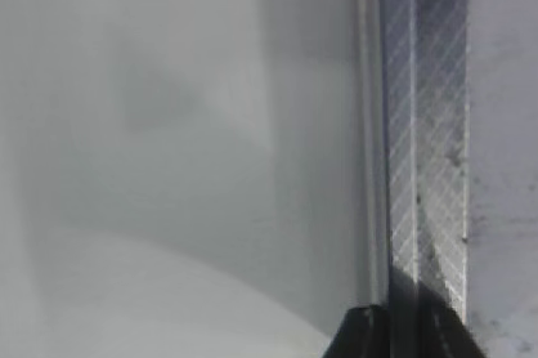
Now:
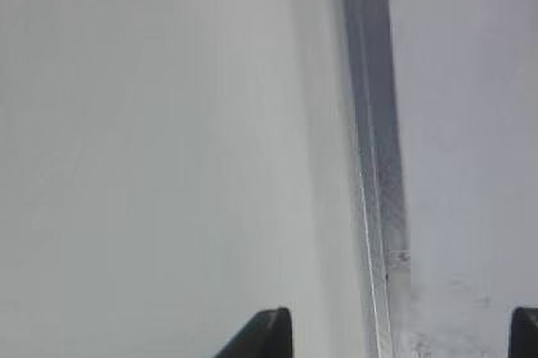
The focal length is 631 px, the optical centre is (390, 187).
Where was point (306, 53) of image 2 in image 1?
out of view
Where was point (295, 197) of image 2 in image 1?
out of view
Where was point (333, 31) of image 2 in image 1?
out of view
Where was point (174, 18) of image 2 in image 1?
out of view
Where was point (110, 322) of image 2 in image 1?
out of view
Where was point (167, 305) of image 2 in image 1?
out of view
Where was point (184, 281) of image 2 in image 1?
out of view
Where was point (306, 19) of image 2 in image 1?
out of view
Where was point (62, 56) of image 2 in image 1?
out of view
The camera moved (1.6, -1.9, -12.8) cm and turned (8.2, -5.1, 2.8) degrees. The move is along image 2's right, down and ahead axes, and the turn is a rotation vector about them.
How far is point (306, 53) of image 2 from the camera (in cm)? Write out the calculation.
Same point in image 1: out of view, so can't triangulate
Estimated depth ≈ 21.6 cm
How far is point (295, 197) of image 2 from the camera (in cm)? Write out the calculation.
Same point in image 1: out of view, so can't triangulate
Estimated depth ≈ 22.6 cm
